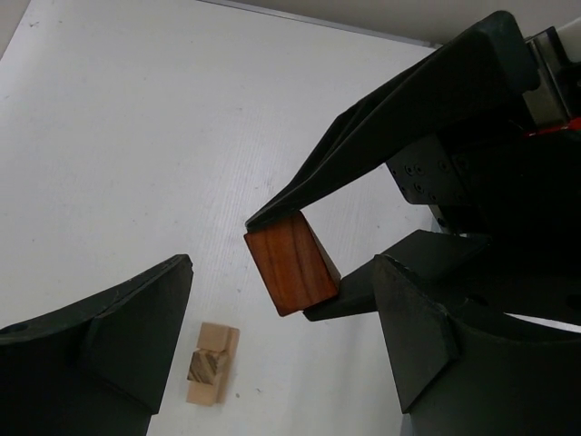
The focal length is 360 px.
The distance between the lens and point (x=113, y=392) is 0.086 m.
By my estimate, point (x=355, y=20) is 0.598 m from the camera.
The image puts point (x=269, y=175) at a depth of 0.517 m.
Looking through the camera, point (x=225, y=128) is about 0.533 m away.
